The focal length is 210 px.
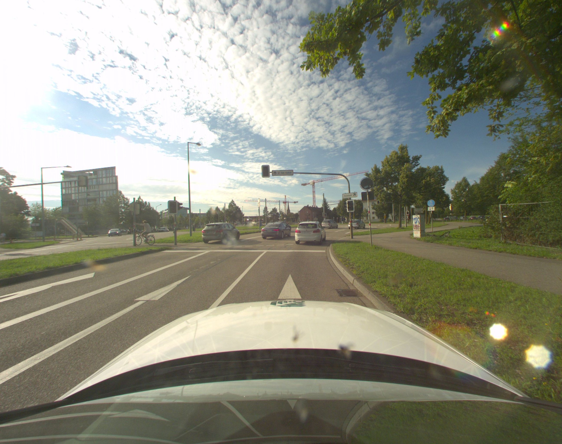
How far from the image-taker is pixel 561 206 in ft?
25.0

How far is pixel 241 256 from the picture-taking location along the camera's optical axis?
9552mm

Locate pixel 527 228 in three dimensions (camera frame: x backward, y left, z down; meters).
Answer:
(-9.09, -10.49, 0.35)

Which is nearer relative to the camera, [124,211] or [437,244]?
[437,244]

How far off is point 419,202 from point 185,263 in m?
33.8

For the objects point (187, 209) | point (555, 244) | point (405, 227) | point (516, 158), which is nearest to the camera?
point (516, 158)

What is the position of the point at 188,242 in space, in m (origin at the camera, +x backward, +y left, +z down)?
(-17.31, 7.91, 1.78)

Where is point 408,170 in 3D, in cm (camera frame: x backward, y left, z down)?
(-2288, -1349, -535)

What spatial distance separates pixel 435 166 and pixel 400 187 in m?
13.8

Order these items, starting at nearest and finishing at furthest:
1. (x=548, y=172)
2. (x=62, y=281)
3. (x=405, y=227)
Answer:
(x=62, y=281), (x=548, y=172), (x=405, y=227)

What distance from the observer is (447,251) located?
8.29 meters

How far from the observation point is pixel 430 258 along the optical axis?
695cm

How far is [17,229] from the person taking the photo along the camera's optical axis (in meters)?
52.3

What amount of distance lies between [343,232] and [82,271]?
23072 mm

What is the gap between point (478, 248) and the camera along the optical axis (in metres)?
8.63

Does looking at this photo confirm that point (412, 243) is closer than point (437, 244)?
No

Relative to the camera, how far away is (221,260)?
8598 millimetres

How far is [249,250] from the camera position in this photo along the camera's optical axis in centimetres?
1152

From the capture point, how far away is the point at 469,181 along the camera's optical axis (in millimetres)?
45709

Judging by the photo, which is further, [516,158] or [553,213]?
[553,213]

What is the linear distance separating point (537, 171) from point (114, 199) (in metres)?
81.6

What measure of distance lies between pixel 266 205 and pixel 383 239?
2058 inches

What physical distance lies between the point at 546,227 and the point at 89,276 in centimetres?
1613
